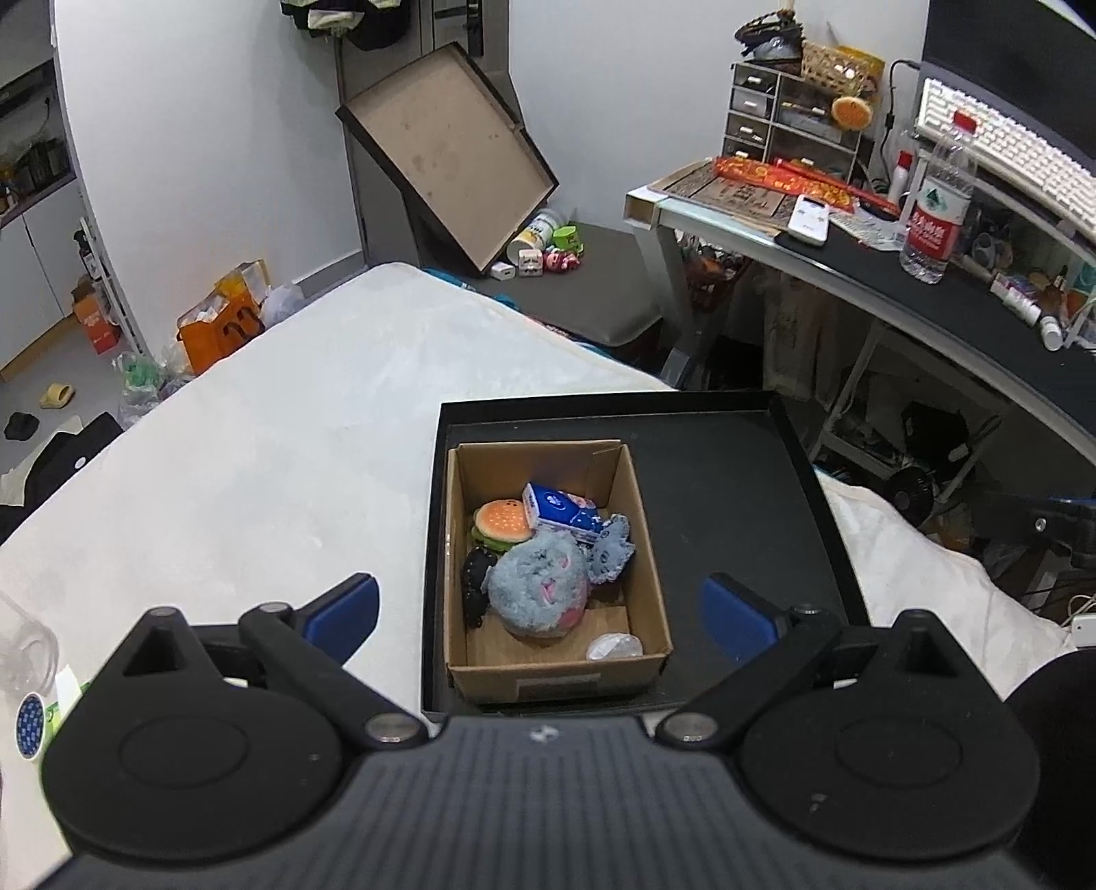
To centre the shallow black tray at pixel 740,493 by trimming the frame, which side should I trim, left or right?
left
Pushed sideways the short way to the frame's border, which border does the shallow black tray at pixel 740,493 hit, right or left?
right
